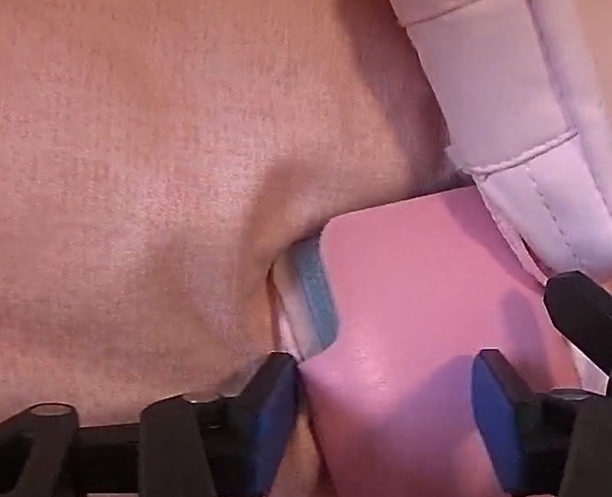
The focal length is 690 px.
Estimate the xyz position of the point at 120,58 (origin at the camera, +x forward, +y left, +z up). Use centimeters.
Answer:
(13.6, 4.0, 3.9)

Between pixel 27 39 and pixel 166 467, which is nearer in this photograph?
pixel 166 467

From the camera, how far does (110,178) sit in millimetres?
133

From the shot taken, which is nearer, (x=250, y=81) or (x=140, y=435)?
(x=140, y=435)

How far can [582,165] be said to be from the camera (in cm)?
14.9

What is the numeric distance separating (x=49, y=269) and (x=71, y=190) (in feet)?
0.052

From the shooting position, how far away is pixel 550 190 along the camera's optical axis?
15.4 cm

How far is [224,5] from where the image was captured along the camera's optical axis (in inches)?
5.82

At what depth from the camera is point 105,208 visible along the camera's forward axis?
5.23 inches

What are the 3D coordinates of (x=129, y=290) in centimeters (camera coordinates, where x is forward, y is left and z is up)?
(13.5, 3.6, -0.9)

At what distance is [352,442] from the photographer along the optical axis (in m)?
0.148

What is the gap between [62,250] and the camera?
0.129 meters

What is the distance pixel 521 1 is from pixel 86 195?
0.327ft

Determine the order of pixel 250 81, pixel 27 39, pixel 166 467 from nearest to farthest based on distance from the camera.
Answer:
pixel 166 467, pixel 27 39, pixel 250 81

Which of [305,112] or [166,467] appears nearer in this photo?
[166,467]

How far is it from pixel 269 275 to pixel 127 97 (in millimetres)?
51

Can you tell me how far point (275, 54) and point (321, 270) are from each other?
50 millimetres

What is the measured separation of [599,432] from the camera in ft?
0.285

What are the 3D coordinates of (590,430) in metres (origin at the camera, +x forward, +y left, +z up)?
(0.088, -0.039, -0.026)

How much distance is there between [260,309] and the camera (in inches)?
6.03

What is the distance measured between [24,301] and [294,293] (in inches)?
2.34

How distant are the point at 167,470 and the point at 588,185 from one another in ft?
0.379

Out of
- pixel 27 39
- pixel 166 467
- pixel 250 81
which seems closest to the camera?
pixel 166 467
